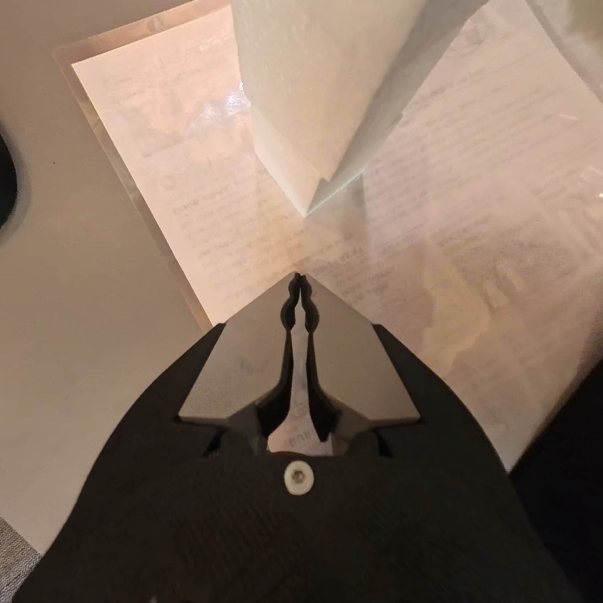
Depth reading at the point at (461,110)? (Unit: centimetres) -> 16.3
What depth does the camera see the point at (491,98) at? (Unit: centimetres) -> 16.5
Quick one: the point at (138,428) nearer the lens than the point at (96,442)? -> yes
